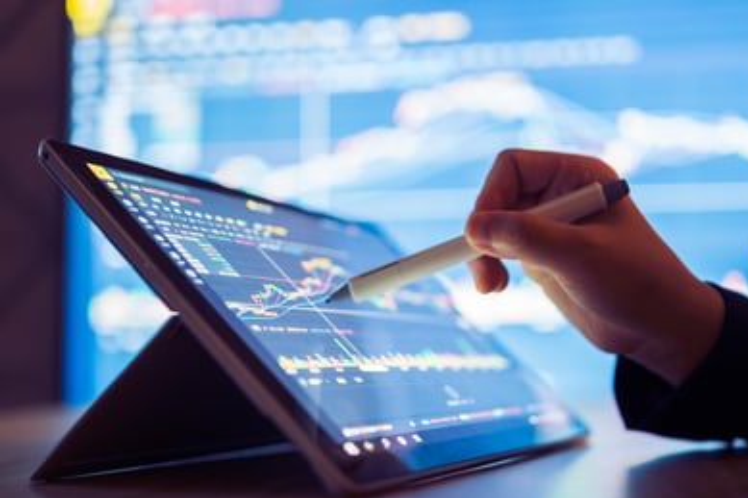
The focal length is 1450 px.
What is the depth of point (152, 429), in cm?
60.1
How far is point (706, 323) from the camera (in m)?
0.67
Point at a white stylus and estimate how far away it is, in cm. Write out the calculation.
Pixel: (466, 252)
Endpoints: (327, 298), (627, 183)
Span in pixels = √((627 - 327)² + (298 - 183)²) = 321 px
Real span ≈ 13.9 cm
Depth = focal length × real span / span in pixels = 1450 × 13.9 / 321 = 62.8 cm
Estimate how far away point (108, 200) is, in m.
0.57
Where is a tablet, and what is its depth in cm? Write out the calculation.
Pixel: (304, 341)
Endpoints: (39, 156), (570, 445)
Span in pixels = √((570 - 39)² + (445 - 156)²) = 605 px
Real span ≈ 25.3 cm
Depth = focal length × real span / span in pixels = 1450 × 25.3 / 605 = 60.6 cm
